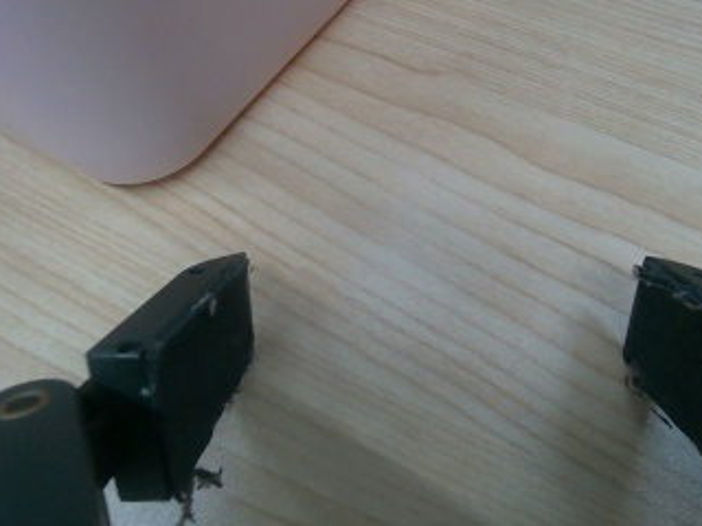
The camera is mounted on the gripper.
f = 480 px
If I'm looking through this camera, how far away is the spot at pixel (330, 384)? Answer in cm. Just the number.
13.0
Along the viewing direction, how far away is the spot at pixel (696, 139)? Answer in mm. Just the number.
143
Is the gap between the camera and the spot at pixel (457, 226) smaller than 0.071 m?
No
